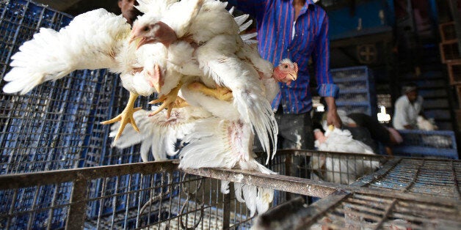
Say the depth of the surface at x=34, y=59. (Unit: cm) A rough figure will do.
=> Around 138 centimetres.
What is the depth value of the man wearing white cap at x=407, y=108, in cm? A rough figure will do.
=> Around 439 centimetres.
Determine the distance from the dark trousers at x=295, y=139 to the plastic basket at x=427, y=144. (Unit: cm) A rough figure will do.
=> Around 189 centimetres.
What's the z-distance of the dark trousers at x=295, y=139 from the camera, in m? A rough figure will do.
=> Around 2.16 metres.
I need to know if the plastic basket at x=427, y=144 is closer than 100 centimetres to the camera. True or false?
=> False.
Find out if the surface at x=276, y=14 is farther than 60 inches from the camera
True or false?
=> True.
